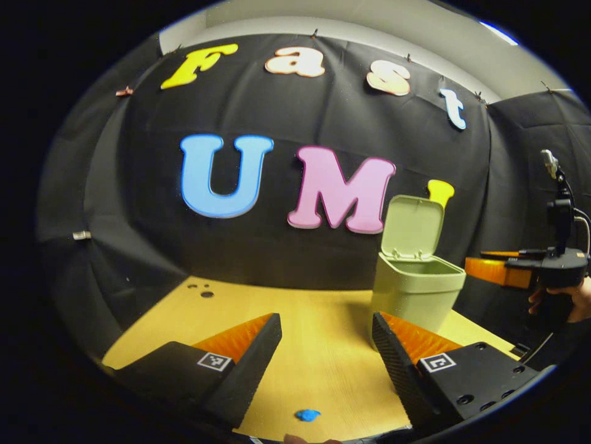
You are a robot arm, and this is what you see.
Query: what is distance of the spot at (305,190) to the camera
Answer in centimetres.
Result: Around 62.4 cm.
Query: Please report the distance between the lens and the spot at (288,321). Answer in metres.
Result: Around 0.540 m.
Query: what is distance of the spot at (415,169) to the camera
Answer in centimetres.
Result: Around 63.1 cm.
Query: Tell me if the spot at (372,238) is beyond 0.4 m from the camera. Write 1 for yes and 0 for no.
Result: 1
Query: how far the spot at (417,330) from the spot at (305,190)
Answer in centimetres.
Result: Around 56.8 cm.
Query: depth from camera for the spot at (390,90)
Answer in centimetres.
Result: Around 55.1 cm.
